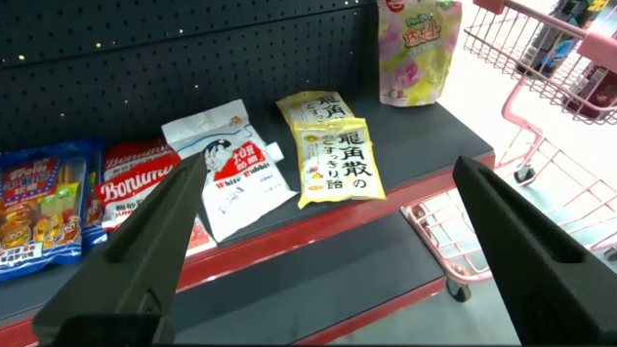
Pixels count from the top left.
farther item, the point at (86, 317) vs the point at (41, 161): The point at (41, 161)
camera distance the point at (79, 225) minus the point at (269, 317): -12.6 inches
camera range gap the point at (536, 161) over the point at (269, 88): 20.0 inches
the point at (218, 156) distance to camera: 19.5 inches
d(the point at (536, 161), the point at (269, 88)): 40.9 inches
